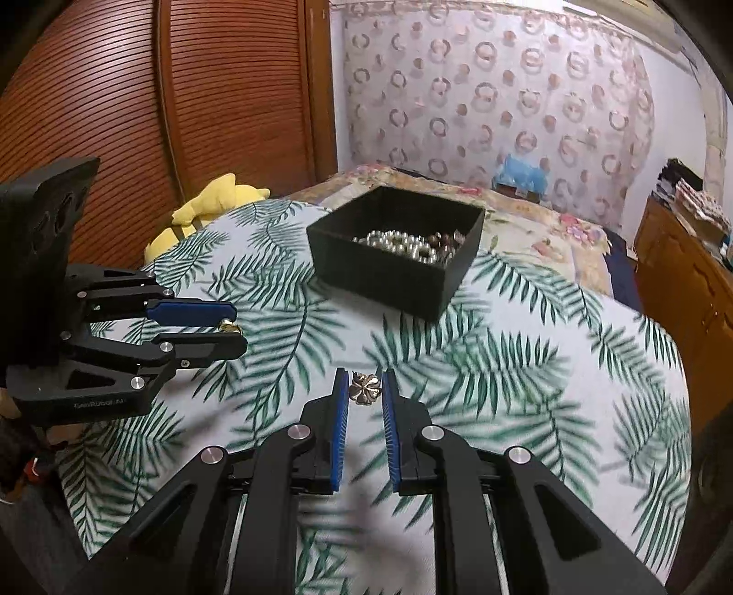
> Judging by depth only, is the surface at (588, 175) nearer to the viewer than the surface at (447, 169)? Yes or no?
yes
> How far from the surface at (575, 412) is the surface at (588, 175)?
It's about 1.99 m.
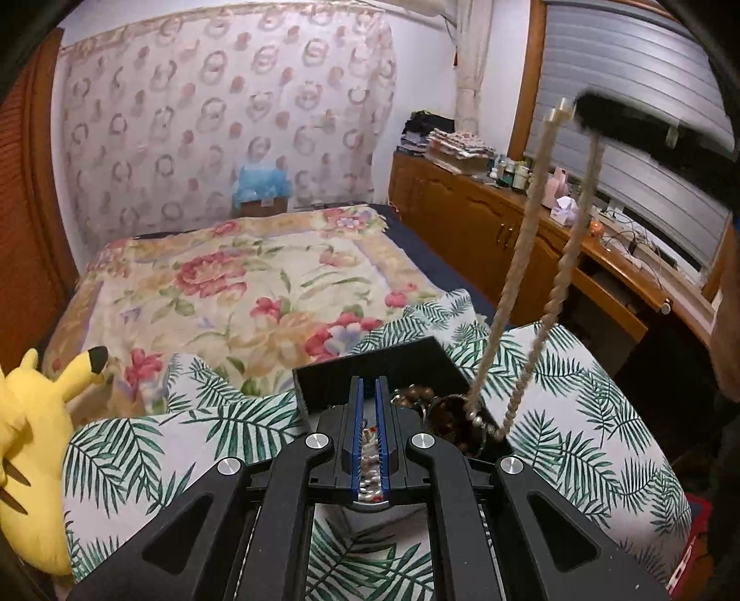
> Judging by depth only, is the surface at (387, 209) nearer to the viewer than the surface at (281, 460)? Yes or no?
no
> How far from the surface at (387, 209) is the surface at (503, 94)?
It's about 1.24 m.
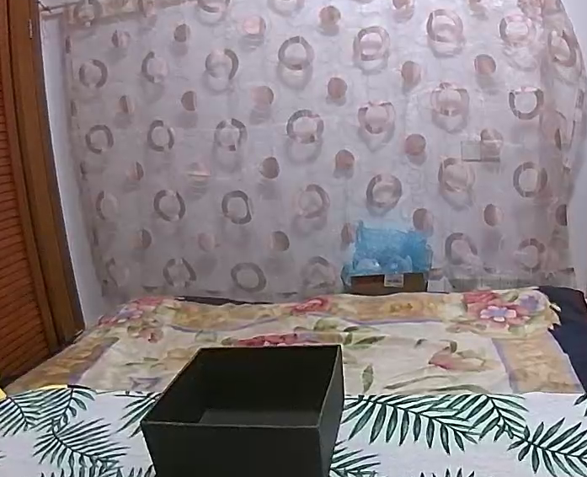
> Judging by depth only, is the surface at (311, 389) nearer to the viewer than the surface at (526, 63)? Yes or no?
yes
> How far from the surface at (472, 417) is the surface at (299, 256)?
It's about 1.90 m.
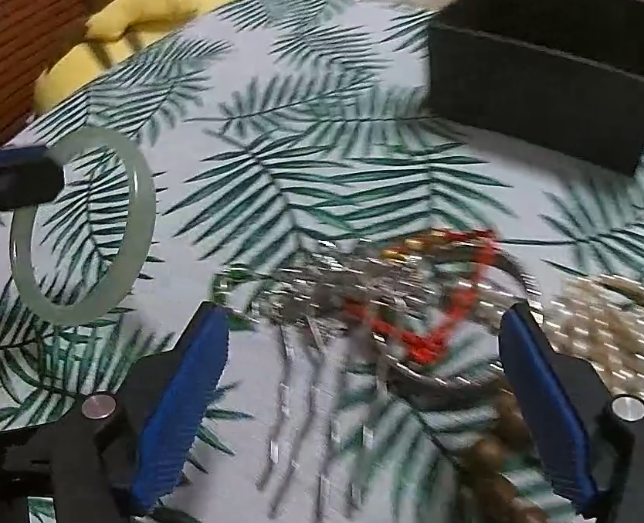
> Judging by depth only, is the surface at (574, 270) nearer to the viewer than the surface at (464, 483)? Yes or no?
no
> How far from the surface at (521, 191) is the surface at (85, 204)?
It's about 0.24 m.
